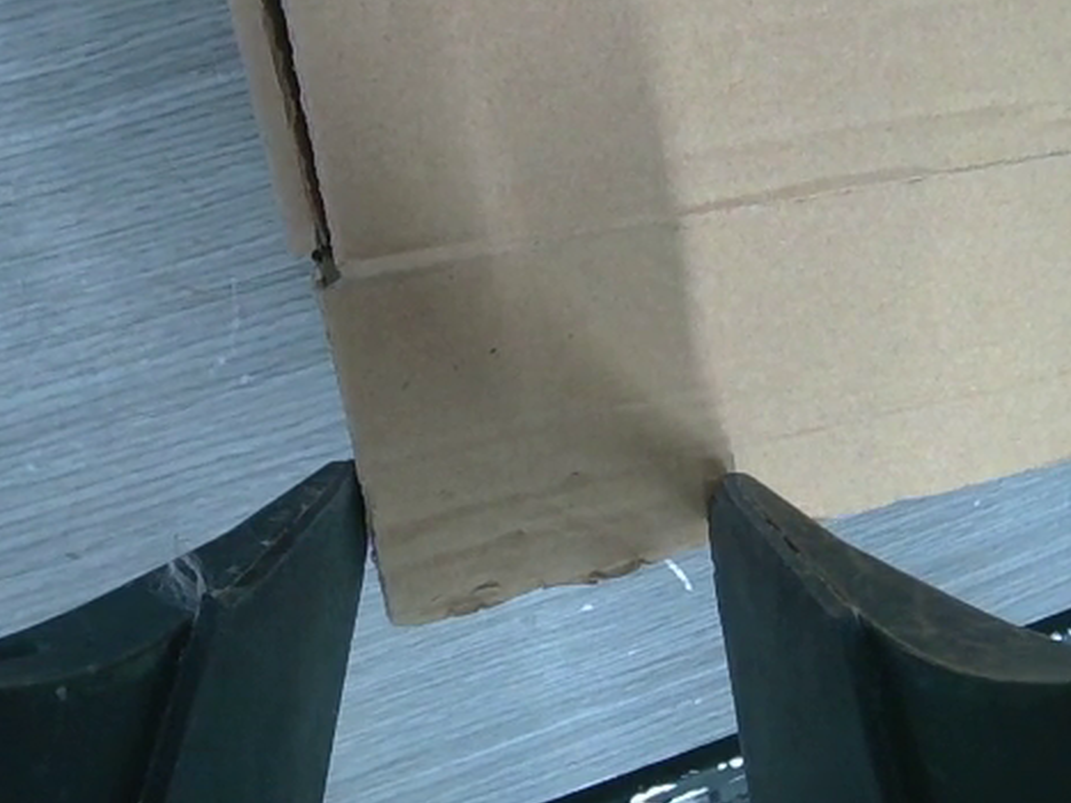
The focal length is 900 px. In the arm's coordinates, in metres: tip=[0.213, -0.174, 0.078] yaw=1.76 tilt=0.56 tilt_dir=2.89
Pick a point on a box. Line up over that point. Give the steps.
Box: at (815, 154)
Spot straight below the gripper: (530, 473)
Gap right in the image ≈ 0.044 m
Gap up in the image ≈ 0.052 m
Image right, in the arm's axes = (cos(yaw), sin(yaw)) = (cos(1.76), sin(1.76)) = (-0.188, 0.982)
Image up, in the arm's axes = (-sin(yaw), cos(yaw)) = (-0.982, -0.188)
Move = gap right · image right + gap up · image up = 0.044 · (-0.188, 0.982) + 0.052 · (-0.982, -0.188) = (-0.059, 0.033) m
Goal = tip + move = (0.213, -0.174) + (-0.059, 0.033) = (0.154, -0.141) m
Length of the move = √((-0.059)² + 0.033²) = 0.068 m
Lined up before moving (within 0.02 m)? 0.068 ≥ 0.02, so no
